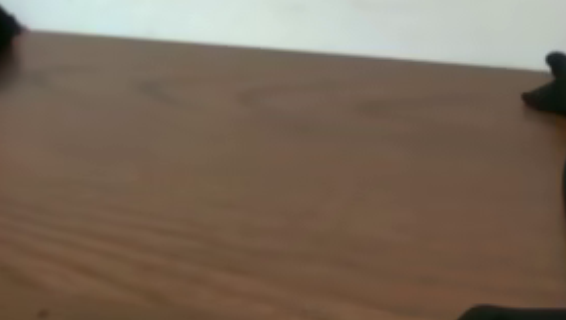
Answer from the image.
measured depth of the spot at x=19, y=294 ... 38.1 cm
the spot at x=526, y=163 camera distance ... 44.8 cm
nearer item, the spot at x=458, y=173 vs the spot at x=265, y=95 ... the spot at x=458, y=173
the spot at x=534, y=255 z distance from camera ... 36.7 cm
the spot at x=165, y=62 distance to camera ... 64.5 cm
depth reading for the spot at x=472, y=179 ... 43.9 cm
